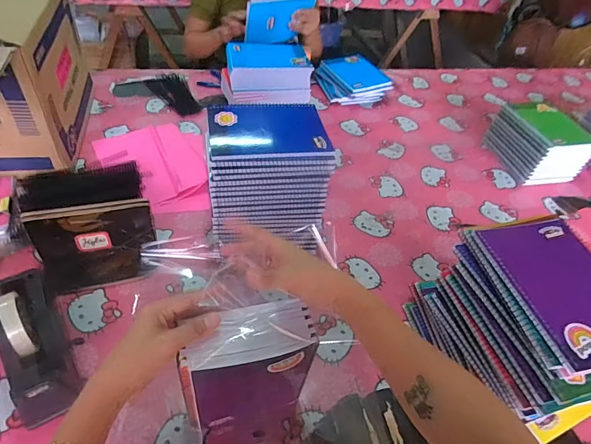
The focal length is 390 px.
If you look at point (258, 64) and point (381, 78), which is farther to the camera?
point (381, 78)

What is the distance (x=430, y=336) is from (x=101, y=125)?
0.957m

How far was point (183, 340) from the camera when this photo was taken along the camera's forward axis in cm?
40.6

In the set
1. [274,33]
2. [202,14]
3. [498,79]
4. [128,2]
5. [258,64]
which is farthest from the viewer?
[128,2]

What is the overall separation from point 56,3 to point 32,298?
27.33 inches

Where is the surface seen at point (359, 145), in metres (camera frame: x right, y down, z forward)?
(0.180, -0.214, 1.102)

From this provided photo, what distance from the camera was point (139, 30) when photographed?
237.6cm

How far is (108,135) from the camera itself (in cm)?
101.4

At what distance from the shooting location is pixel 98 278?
0.708m

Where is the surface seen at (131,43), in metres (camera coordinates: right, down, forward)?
(-1.007, -1.092, 2.353)

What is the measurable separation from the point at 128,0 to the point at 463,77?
5.397 feet

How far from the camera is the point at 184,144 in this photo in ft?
3.259

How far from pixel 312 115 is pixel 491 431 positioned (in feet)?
1.815

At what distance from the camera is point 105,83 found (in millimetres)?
1172

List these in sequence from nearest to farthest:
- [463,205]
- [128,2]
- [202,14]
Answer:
[463,205] < [202,14] < [128,2]

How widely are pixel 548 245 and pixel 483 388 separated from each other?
0.283 metres

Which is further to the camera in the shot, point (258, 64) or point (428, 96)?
point (428, 96)

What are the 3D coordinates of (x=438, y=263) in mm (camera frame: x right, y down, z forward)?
(299, 87, 827)

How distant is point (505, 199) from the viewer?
102.6cm

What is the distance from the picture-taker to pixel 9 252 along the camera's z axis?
2.397 feet

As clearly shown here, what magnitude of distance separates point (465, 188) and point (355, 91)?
1.485ft

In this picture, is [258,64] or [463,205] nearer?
[463,205]

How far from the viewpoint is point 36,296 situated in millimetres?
564
